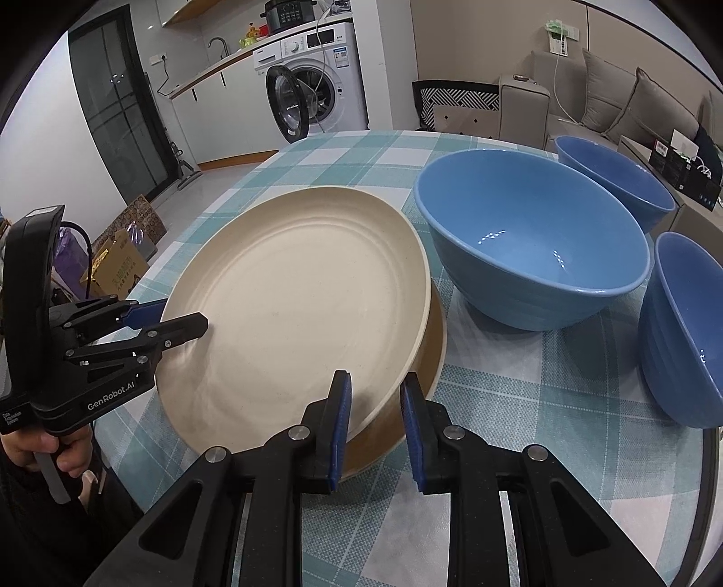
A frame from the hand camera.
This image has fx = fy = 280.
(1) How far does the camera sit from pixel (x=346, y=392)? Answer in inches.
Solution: It's 4.1 in away.
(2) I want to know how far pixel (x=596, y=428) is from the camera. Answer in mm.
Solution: Looks like 132 mm.
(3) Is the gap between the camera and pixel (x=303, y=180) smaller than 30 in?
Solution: Yes.
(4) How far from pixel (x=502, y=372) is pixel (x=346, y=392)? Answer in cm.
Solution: About 11.9 cm, straight-line.
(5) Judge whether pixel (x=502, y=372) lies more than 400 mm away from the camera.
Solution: No.
